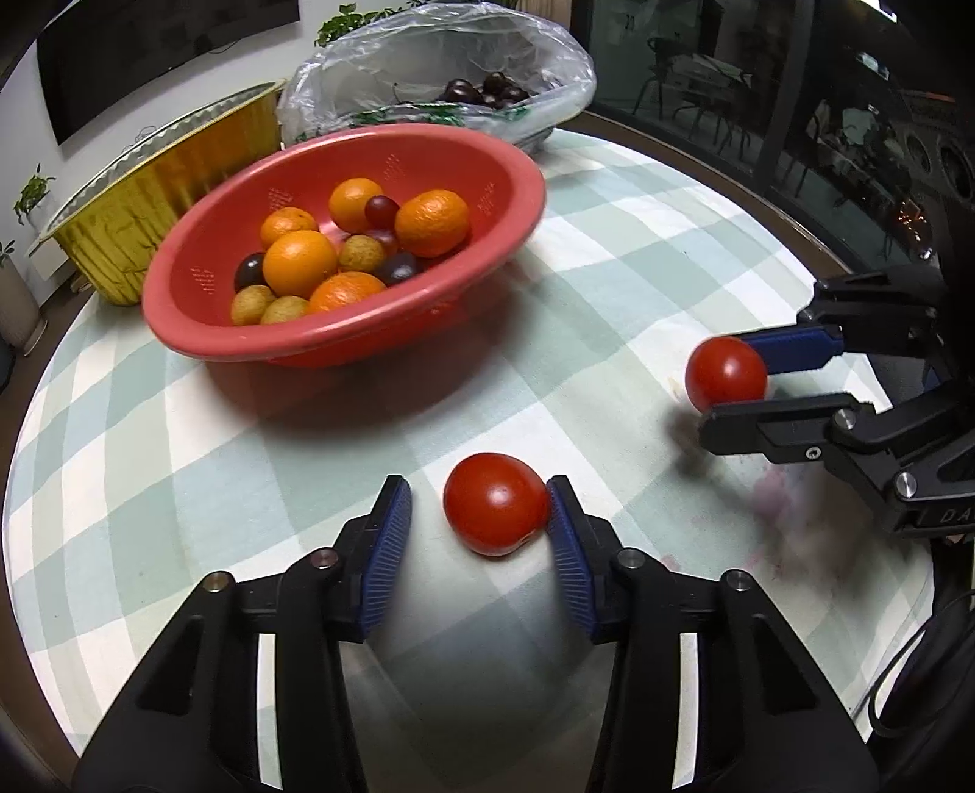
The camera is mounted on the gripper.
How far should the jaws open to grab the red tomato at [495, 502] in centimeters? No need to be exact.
3 centimeters

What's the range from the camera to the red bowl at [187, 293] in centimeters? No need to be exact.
13 centimeters

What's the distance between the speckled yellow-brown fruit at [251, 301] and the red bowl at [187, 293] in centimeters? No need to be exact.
3 centimeters

